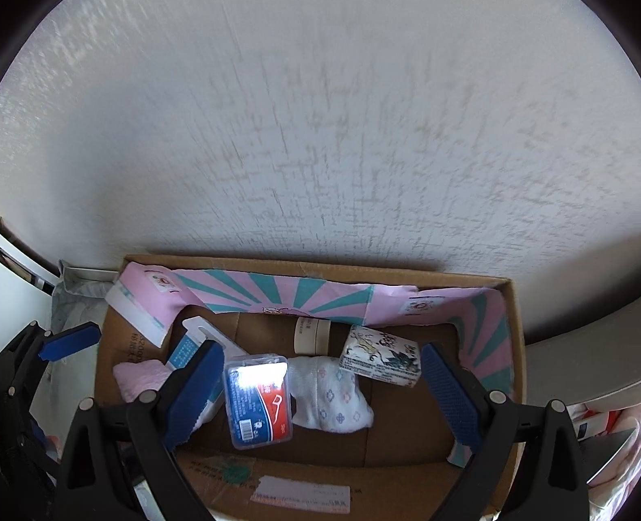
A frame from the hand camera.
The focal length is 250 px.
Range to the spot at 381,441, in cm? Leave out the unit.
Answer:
16.7
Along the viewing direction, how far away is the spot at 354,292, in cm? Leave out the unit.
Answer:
16.2
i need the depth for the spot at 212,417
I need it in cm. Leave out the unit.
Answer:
17.5
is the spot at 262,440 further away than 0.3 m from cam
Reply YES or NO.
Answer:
NO
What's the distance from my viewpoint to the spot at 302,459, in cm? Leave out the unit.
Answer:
16.2
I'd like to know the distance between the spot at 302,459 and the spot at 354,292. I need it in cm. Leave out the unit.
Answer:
15.3
